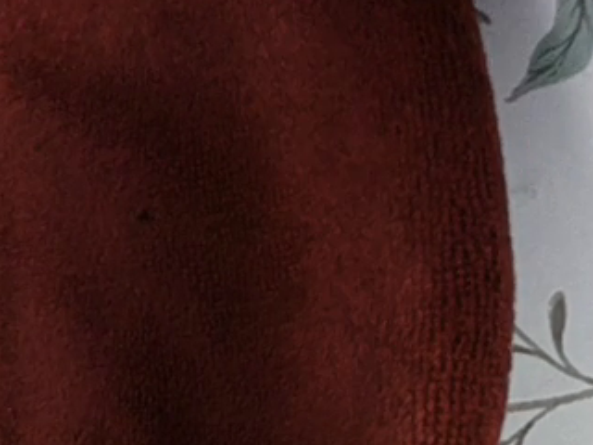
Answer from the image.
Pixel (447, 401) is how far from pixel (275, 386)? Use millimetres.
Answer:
29
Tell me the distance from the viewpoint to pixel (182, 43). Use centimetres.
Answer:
11.1
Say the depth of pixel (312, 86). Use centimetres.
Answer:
9.9
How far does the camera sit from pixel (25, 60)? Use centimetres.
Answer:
11.8
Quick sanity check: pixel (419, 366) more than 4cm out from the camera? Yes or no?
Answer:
Yes
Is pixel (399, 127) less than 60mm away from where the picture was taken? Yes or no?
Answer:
No
